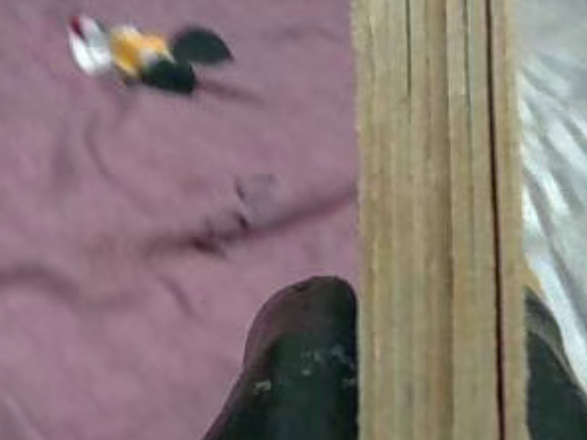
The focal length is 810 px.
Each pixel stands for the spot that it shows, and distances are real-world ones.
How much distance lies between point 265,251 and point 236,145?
10.9 cm

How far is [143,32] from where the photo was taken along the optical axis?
2.112 feet

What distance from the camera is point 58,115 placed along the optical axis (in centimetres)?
54.3

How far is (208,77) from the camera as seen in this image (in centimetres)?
59.7

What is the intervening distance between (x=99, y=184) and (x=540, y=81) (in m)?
0.408

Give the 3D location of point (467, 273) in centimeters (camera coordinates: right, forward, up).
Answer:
(1.4, 6.2, -0.4)

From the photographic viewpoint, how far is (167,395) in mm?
343

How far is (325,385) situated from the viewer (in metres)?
0.071

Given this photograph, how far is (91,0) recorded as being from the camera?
68.3 cm

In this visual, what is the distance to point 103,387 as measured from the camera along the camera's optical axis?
348 mm

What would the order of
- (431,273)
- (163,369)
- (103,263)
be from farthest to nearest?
1. (103,263)
2. (163,369)
3. (431,273)

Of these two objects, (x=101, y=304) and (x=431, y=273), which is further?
(x=101, y=304)

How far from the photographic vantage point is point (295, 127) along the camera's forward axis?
0.545 metres

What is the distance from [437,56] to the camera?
0.070 metres

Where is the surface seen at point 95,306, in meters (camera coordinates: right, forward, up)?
(-0.095, 0.392, -0.042)

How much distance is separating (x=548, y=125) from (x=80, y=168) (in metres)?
0.363

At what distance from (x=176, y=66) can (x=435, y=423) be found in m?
0.564

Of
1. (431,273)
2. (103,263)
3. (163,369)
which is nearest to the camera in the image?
(431,273)

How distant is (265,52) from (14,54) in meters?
0.184

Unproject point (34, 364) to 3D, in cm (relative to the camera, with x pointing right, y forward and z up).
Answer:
(-11.3, 35.6, -6.3)

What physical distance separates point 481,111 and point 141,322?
1.109 feet

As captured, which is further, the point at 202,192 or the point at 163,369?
the point at 202,192
